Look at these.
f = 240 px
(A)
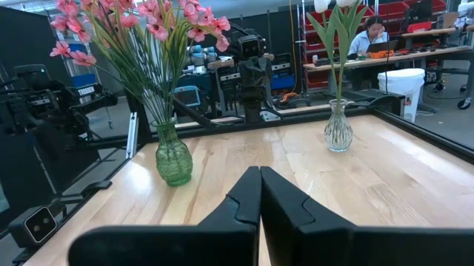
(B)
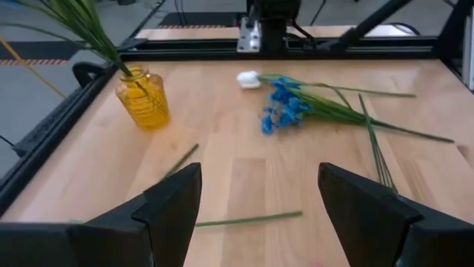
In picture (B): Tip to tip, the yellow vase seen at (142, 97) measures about 4.3 inches.
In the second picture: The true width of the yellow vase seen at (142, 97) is 2.6 inches.
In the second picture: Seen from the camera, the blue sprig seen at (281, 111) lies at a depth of 15.6 inches.
